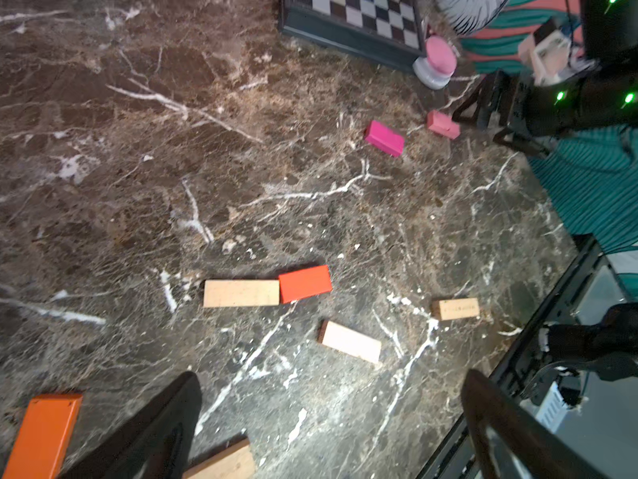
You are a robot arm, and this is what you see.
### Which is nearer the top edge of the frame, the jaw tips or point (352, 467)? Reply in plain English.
The jaw tips are nearer the top of the frame than point (352, 467).

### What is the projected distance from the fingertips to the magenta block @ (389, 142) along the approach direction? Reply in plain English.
0.363 m or so.

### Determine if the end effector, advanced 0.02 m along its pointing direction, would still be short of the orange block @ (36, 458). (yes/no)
yes

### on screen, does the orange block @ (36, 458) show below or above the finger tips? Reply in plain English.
The orange block @ (36, 458) appears below the finger tips in the picture.

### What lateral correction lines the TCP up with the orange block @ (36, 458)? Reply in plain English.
From here, 0.215 m to the left.

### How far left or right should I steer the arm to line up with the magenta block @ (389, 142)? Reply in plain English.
Approximately 0.094 m to the right.

